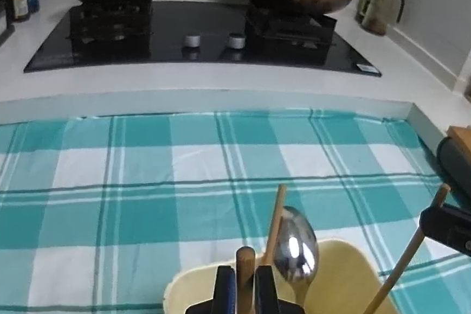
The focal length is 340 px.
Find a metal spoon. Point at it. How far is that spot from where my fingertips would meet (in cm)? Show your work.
Where the fingertips would meet: at (240, 278), depth ~ 13.1 cm
Metal spoon: at (296, 256), depth ~ 23.9 cm
Forward = object depth - fingertip depth = 23.9 - 13.1 = 10.8 cm
Right of the fingertips ~ 4.1 cm
Down from the fingertips ~ 1.3 cm
Distance = sqrt(forward**2 + right**2 + down**2) = sqrt(10.8**2 + 4.1**2 + 1.3**2) = 11.6 cm
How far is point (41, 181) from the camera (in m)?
0.398
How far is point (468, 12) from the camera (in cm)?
61.1
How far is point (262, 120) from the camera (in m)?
0.553
